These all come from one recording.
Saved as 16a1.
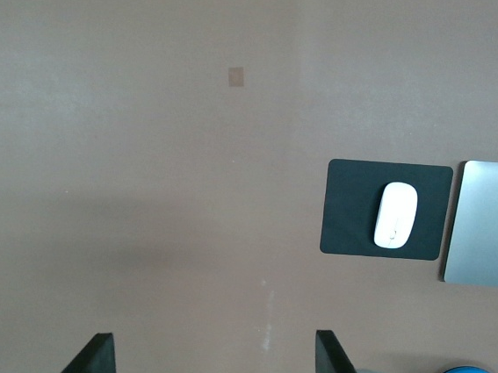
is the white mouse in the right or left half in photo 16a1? Right.
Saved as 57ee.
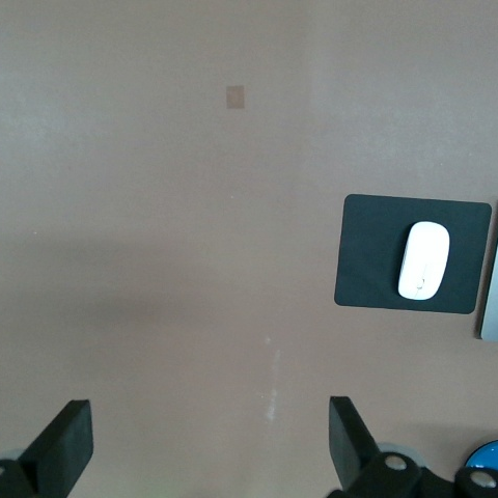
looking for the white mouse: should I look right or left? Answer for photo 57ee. Right.
